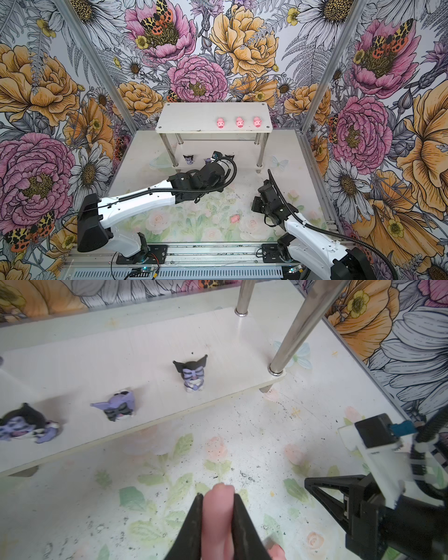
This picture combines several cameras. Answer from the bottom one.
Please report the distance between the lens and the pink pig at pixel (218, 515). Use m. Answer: 0.078 m.
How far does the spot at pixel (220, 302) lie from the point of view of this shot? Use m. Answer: 0.470 m.
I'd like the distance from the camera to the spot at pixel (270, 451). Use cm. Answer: 31.7 cm.
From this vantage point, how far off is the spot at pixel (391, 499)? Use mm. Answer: 170 mm.
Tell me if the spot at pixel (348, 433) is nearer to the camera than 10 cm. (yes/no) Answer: No.
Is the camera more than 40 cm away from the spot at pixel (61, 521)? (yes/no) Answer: No.
